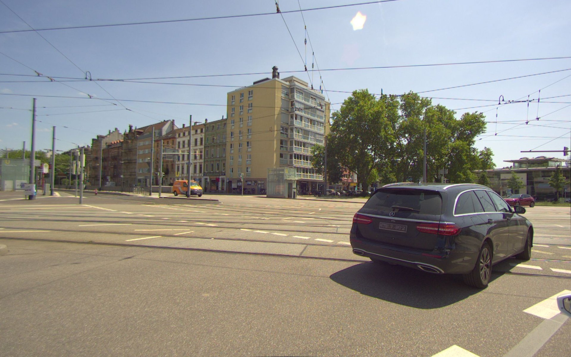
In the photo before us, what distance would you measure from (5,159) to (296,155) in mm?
47151

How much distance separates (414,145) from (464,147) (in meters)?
10.5

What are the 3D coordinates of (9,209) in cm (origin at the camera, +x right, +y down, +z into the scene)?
(-1225, 124, 1287)

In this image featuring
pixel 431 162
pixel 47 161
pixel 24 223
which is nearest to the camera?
pixel 24 223

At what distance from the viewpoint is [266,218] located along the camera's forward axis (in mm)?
11966

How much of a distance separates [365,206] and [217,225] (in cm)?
674

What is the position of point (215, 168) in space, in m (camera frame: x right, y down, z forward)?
(-17.56, -2.81, 71.52)

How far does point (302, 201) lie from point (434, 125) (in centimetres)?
3725

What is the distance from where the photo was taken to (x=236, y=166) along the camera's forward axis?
2603 inches

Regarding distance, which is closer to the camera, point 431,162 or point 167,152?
point 167,152

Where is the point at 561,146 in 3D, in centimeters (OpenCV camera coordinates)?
(2814, -339, 3010)

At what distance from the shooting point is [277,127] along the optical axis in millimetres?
60100

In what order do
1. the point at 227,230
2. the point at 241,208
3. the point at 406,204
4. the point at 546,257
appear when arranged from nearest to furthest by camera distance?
the point at 406,204 < the point at 546,257 < the point at 227,230 < the point at 241,208

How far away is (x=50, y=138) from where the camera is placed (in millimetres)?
31864

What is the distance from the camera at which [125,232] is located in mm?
7857

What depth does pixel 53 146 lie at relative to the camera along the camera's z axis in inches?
1263

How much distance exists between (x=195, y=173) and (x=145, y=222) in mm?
69105

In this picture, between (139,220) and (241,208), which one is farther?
(241,208)

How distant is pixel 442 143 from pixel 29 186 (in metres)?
55.9

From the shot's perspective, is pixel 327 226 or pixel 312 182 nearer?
pixel 327 226

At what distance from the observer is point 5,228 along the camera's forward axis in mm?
7924

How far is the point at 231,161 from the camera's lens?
67678 mm

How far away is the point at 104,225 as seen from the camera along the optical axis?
29.4ft
